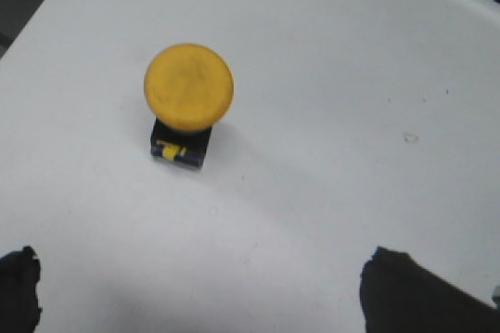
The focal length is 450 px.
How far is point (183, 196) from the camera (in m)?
0.255
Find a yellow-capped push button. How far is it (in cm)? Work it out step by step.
Location: (188, 79)
Endpoints: (157, 56), (219, 118)
Apparent span = sqrt((219 - 157)^2 + (118 - 56)^2) = 88 px
Physical span: about 3.8 cm
Depth = focal length * physical span / apparent span = 450 * 3.8 / 88 = 19.4 cm
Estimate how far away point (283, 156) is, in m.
0.265
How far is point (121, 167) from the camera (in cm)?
25.6
